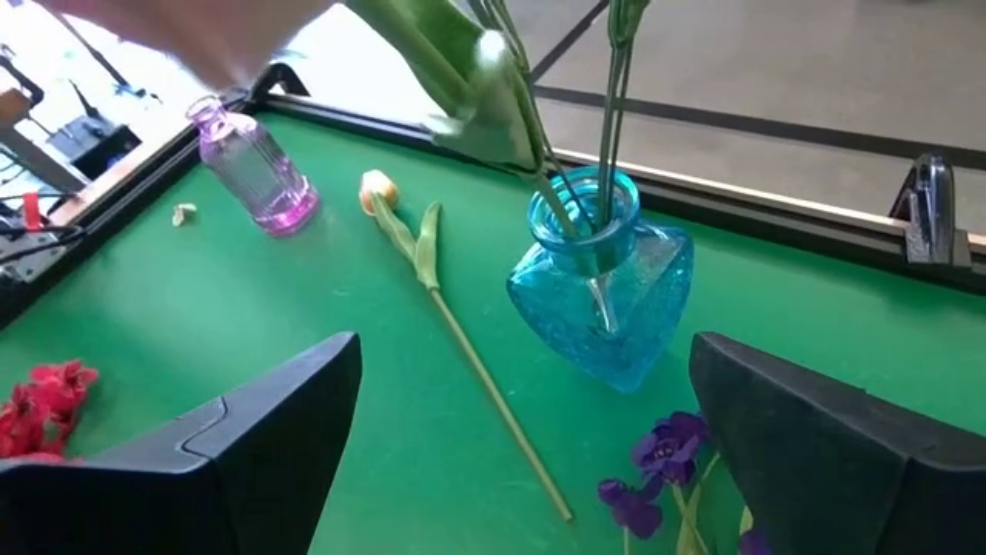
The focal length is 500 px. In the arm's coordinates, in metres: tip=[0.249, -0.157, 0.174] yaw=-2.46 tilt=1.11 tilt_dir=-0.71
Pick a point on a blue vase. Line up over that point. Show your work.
Blue vase: at (606, 293)
Where the gripper would land: (635, 550)
Gap right in the image ≈ 0.013 m (as if seen from straight overhead; perspective puts the point's pixel left of the landing spot)
Gap up in the image ≈ 0.075 m
Image right, in the arm's axes = (cos(yaw), sin(yaw)) = (cos(-2.46), sin(-2.46)) = (-0.777, -0.630)
Image up, in the arm's axes = (-sin(yaw), cos(yaw)) = (0.630, -0.777)
Move = gap right × image right + gap up × image up = 0.013 × (-0.777, -0.630) + 0.075 × (0.630, -0.777) = (0.037, -0.066) m
New position = tip + move = (0.249, -0.157) + (0.037, -0.066) = (0.286, -0.223) m
Length of the move = √(0.037² + (-0.066)²) = 0.076 m
Lined up already (within 0.02 m)? 0.076 ≥ 0.02, so no
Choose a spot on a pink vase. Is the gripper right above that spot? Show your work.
Pink vase: at (253, 167)
Where the gripper would land: (635, 550)
Gap right in the image ≈ -0.259 m
Gap up in the image ≈ 0.293 m
Image right, in the arm's axes = (cos(yaw), sin(yaw)) = (cos(-2.46), sin(-2.46)) = (-0.777, -0.630)
Image up, in the arm's axes = (-sin(yaw), cos(yaw)) = (0.630, -0.777)
Move = gap right × image right + gap up × image up = -0.259 × (-0.777, -0.630) + 0.293 × (0.630, -0.777) = (0.386, -0.064) m
New position = tip + move = (0.249, -0.157) + (0.386, -0.064) = (0.635, -0.221) m
Length of the move = √(0.386² + (-0.064)²) = 0.391 m
Lined up (within 0.02 m)? 0.391 ≥ 0.02, so no
